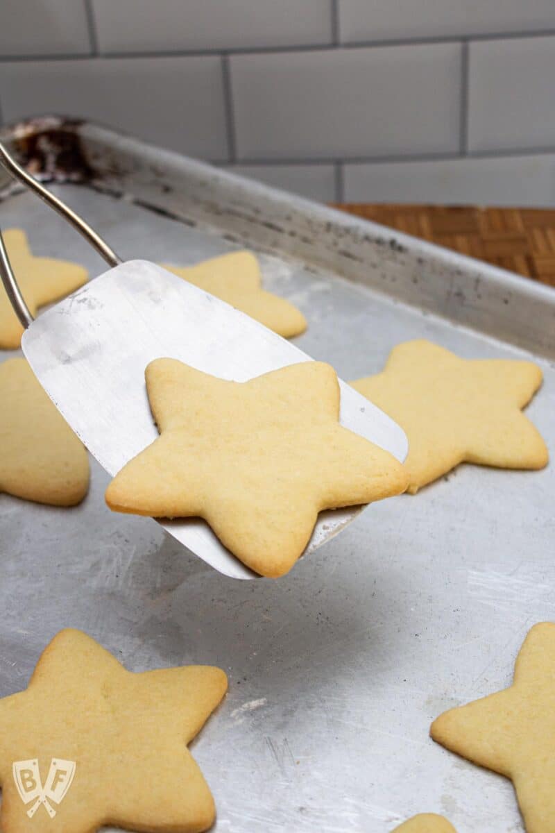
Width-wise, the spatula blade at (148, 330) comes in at 2.4in.
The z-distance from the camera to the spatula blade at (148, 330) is 17.9in.
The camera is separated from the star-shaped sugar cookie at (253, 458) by 16.4in.
